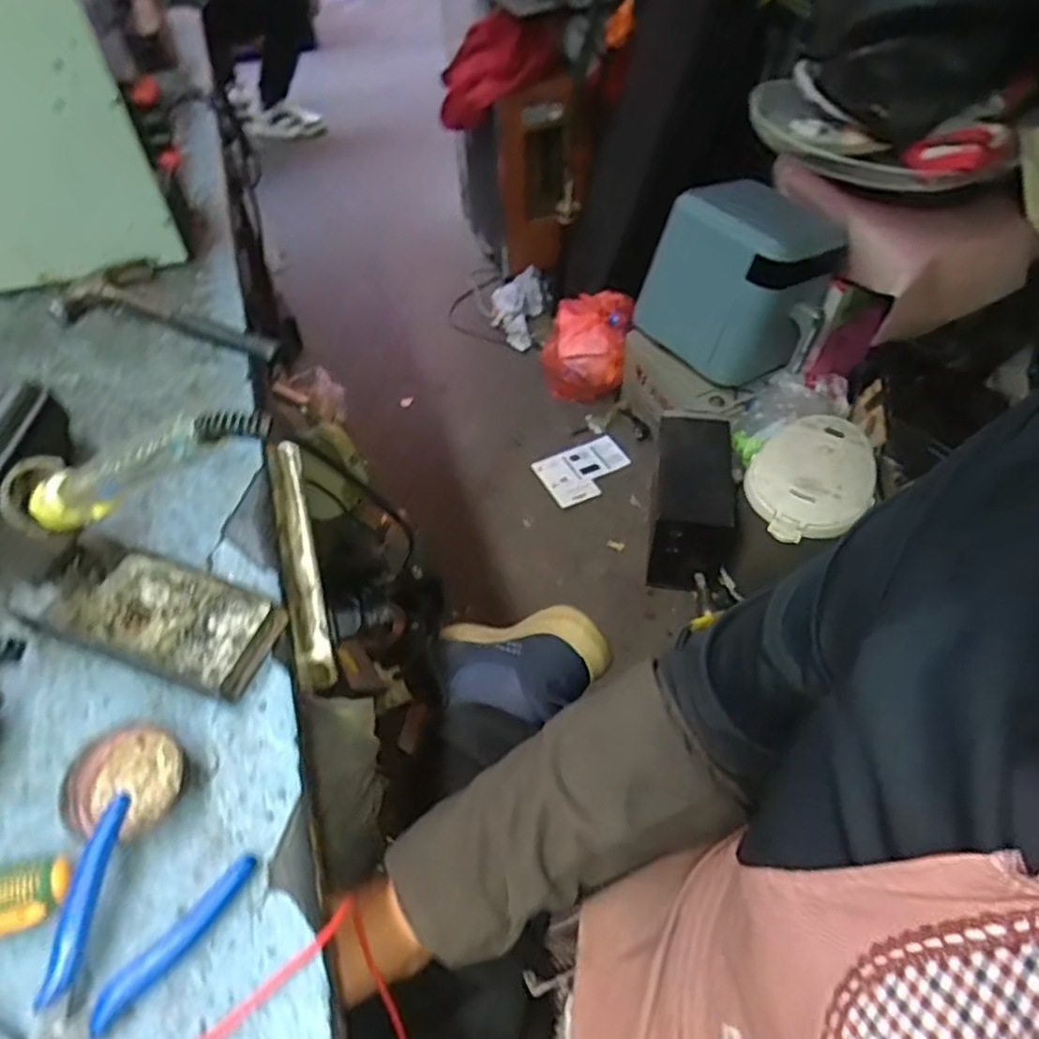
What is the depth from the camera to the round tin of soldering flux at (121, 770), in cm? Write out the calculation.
Edges: (62, 781), (185, 781)
True span across the view ≈ 6.8 cm
Apparent span = 185 - 62 = 123 px
Focal length ≈ 680 px
Depth = focal length · true span / apparent span = 680 · 6.8 / 123 = 37.6 cm
